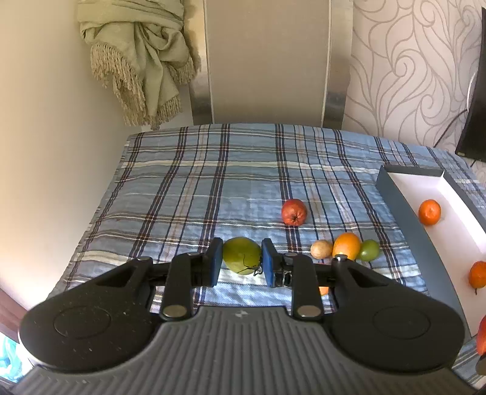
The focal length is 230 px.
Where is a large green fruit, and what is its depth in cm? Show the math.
Pixel: (241, 255)
Opposite edges: (242, 236), (242, 275)
Size in pixels = 275 - 236 = 39 px
Actual size ≈ 2.5 cm
Distance = focal length * actual size / size in pixels = 230 * 2.5 / 39 = 14.7 cm
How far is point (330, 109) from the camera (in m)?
0.512
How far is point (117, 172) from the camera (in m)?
0.407
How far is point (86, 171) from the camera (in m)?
0.387
